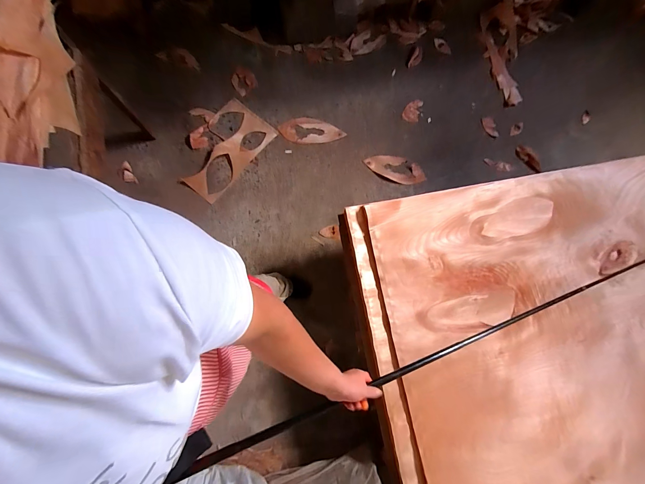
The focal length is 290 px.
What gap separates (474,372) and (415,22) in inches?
67.97

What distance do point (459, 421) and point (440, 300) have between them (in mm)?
424

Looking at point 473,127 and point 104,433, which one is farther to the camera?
point 473,127

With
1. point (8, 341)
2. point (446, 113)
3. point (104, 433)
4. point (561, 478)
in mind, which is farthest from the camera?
point (446, 113)

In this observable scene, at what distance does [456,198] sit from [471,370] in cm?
64.0

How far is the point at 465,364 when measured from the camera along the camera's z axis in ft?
3.489

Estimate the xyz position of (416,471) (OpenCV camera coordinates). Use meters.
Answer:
(0.330, 0.805, 1.020)

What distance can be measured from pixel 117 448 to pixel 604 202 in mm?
1601

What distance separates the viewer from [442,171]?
1.538m

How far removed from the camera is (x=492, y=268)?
1.114 metres

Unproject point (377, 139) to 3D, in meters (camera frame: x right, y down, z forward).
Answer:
(0.290, -0.540, 1.525)

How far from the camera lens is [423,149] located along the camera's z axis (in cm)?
152.3

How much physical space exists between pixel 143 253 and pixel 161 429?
0.156m

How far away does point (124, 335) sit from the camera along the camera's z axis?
16.6cm

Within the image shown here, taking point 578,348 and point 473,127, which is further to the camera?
point 473,127

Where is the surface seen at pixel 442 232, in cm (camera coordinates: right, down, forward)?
(45.8, -3.5, 110.4)

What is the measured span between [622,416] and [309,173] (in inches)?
64.24

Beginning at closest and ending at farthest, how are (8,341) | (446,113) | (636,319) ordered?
(8,341)
(636,319)
(446,113)

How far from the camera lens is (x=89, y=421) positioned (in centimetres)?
17.8

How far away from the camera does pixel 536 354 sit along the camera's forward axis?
43.23 inches

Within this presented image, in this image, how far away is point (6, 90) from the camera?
0.660 m

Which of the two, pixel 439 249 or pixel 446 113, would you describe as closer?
pixel 439 249

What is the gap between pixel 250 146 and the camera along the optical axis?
1.477m
